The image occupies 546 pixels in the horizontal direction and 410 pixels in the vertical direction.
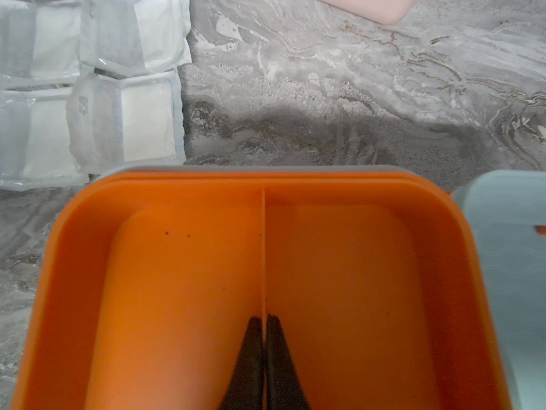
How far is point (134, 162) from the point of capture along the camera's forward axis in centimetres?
22.5

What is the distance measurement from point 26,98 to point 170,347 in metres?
0.286

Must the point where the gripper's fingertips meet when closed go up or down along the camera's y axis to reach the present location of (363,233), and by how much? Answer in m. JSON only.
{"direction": "up", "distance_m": 0.035}

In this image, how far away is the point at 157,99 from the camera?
23.4 centimetres

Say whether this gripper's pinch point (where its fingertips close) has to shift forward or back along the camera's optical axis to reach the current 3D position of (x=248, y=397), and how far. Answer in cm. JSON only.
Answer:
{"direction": "back", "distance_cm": 3.7}

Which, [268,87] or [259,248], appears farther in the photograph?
[268,87]

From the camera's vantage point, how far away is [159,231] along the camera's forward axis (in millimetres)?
115

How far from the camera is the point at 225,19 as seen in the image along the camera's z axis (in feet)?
0.845

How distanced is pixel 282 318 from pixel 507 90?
341 mm

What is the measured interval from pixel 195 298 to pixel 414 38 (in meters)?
0.337

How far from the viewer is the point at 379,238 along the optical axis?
0.119 meters

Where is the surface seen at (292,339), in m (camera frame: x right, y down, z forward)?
(0.009, 0.062, 0.114)

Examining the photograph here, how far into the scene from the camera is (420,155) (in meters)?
0.242

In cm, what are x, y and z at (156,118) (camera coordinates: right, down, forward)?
(-11.9, -8.3, 23.1)

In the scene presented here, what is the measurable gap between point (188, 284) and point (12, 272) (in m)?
0.218

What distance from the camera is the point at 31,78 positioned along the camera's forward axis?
23.0 cm

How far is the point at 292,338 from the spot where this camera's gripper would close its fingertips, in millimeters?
25

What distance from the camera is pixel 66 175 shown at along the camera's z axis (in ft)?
0.720

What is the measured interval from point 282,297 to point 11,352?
25.7cm

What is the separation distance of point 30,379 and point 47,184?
0.668 feet

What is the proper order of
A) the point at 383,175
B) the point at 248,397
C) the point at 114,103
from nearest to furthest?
the point at 248,397, the point at 383,175, the point at 114,103

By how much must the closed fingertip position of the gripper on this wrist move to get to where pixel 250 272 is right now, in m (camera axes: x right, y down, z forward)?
(-0.010, -0.018, 0.019)

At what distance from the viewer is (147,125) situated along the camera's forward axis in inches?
9.01

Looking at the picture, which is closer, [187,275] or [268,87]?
[187,275]

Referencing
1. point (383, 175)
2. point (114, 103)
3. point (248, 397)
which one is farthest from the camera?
point (114, 103)

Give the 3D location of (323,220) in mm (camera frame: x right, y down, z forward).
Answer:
(26, 7, 118)
